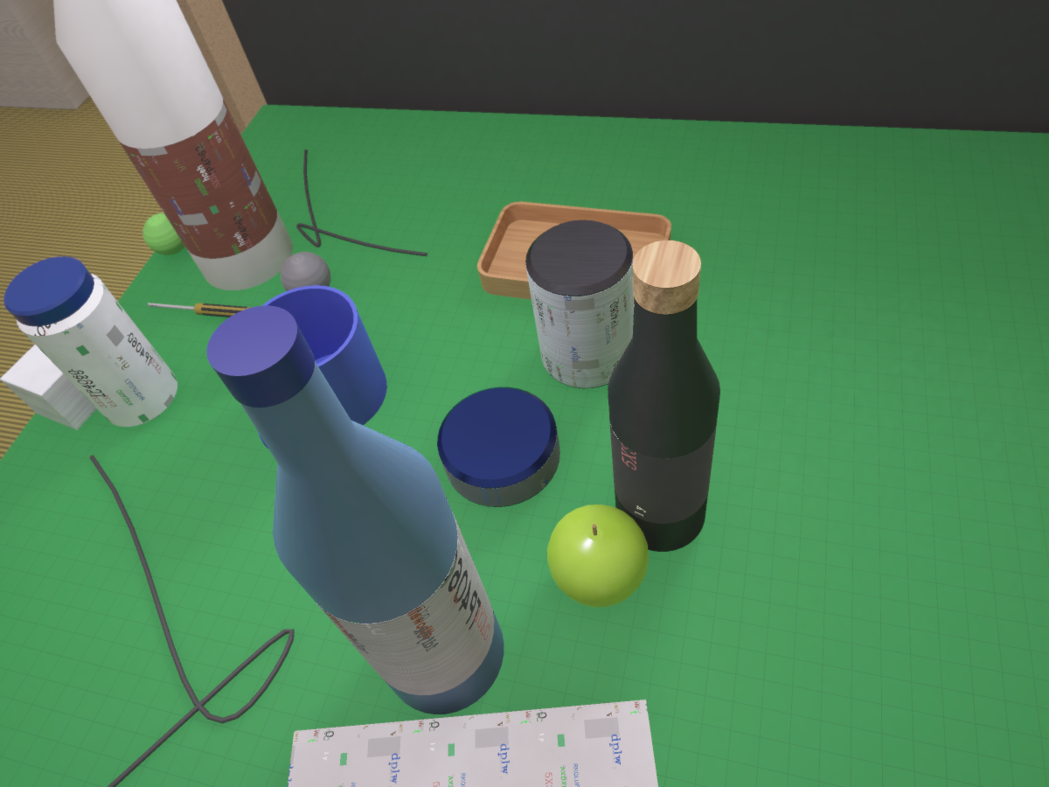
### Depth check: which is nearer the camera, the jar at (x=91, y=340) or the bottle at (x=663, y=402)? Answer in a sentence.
Out of the jar at (x=91, y=340) and the bottle at (x=663, y=402), closest to the camera is the bottle.

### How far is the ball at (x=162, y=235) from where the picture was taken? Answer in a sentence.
From the viewpoint of this photo, the ball at (x=162, y=235) is 73.3 cm away.

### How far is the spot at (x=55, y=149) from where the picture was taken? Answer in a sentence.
The distance between the lens and the spot at (x=55, y=149) is 205.5 cm.

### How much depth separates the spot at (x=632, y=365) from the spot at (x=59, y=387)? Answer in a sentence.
The additional distance from the camera to the spot at (x=59, y=387), beyond the spot at (x=632, y=365), is 22.2 cm.

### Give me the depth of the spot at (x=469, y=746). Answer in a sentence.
Along the camera's viewing axis, the spot at (x=469, y=746) is 43.8 cm out.

